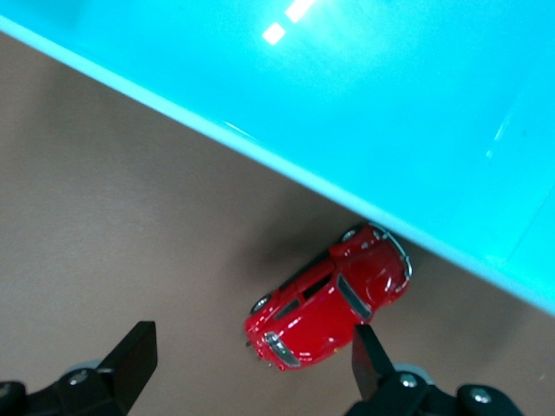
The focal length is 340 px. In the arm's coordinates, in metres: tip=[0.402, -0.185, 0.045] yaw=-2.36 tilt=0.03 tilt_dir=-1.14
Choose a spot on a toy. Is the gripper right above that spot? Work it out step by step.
Toy: at (299, 324)
Where the gripper would land: (261, 291)
Error right in the image ≈ 0.023 m
Error up in the image ≈ -0.009 m
Image right, in the arm's axes = (cos(yaw), sin(yaw)) = (cos(-2.36), sin(-2.36)) = (-0.710, -0.704)
Image up, in the arm's axes = (-sin(yaw), cos(yaw)) = (0.704, -0.710)
Move = error right * image right + error up * image up = 0.023 * (-0.710, -0.704) + (-0.009) * (0.704, -0.710) = (-0.023, -0.010) m
Goal = tip + move = (0.402, -0.185) + (-0.023, -0.010) = (0.379, -0.195) m
Length of the move = sqrt((-0.023)^2 + (-0.010)^2) = 0.025 m
Lined up (within 0.02 m)? 0.025 >= 0.02, so no
